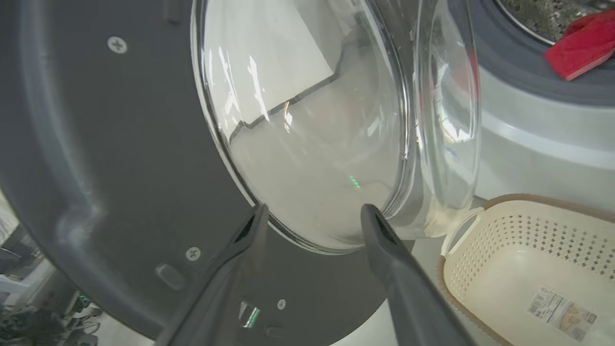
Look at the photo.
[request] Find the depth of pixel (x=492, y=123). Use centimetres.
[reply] 38.5 cm, roughly.
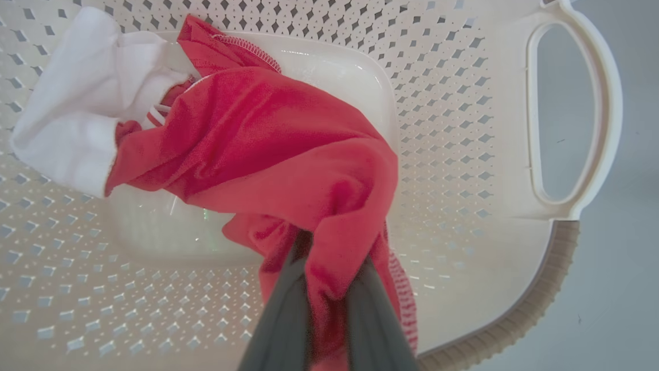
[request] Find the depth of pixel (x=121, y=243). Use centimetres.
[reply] 20.6 cm, roughly.
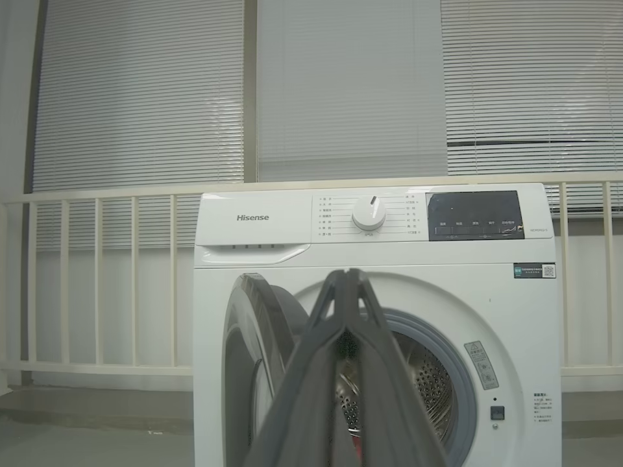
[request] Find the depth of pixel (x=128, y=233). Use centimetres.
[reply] 148.3 cm, roughly.
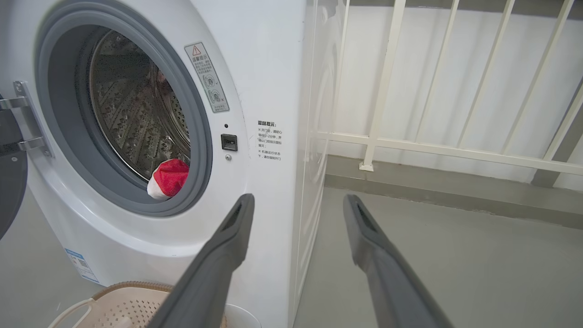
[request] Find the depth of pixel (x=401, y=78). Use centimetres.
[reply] 110.0 cm, roughly.
